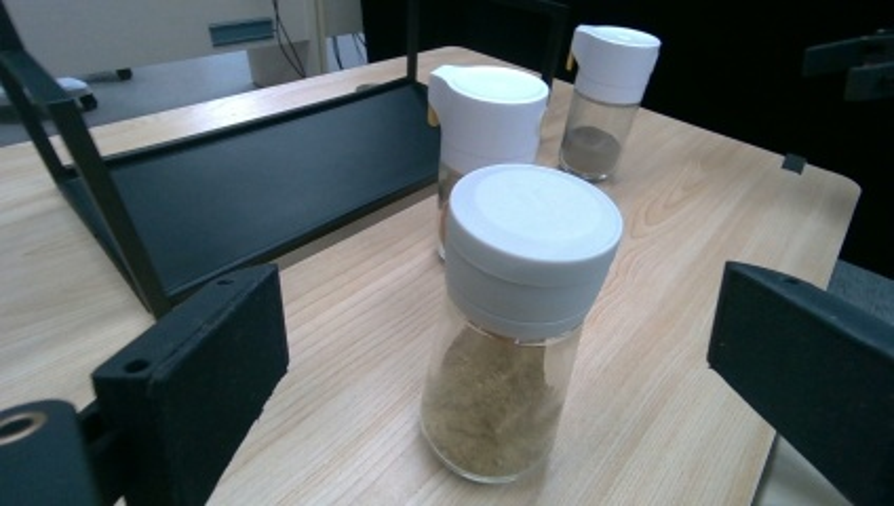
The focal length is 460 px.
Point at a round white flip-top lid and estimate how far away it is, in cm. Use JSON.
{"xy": [534, 224], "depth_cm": 15.8}
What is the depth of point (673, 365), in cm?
31.0
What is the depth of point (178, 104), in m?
2.100
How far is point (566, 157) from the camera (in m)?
0.481
